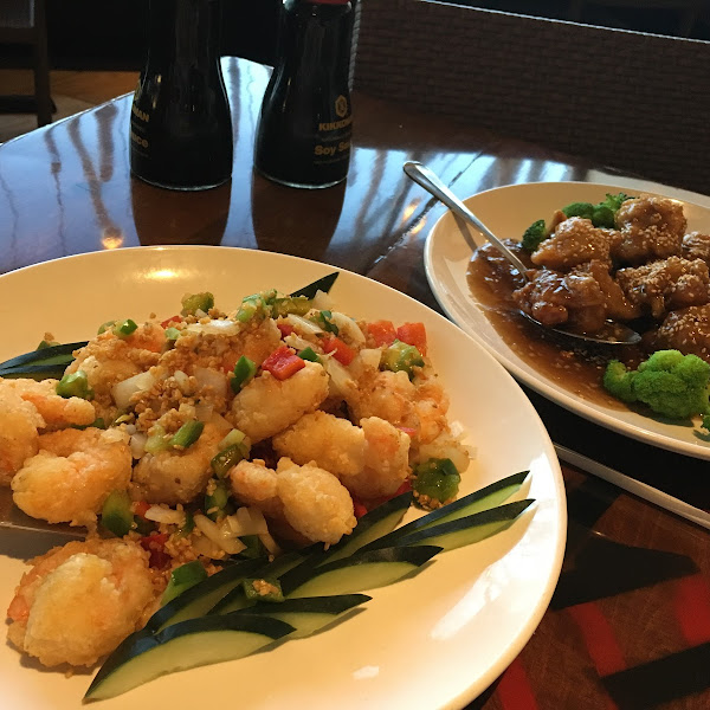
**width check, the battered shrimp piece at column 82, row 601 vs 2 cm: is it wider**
yes

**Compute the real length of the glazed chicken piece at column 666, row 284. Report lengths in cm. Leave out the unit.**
5.6

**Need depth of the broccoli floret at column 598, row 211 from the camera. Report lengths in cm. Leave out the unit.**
73.1

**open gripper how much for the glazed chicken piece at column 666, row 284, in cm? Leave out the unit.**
3.2

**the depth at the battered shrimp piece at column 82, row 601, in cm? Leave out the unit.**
38.8

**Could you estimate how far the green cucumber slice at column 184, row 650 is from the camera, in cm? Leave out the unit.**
38.6

